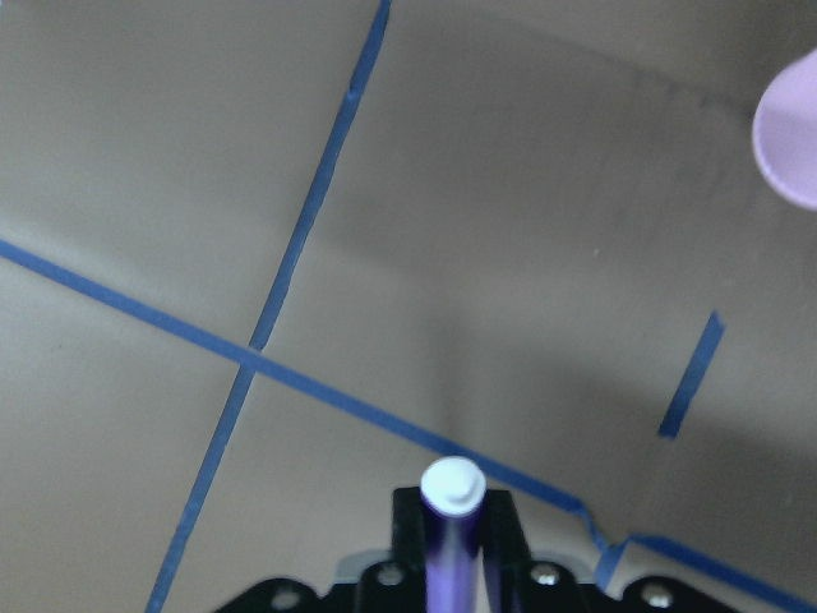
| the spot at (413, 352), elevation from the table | 0.0 in |
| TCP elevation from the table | 7.3 in |
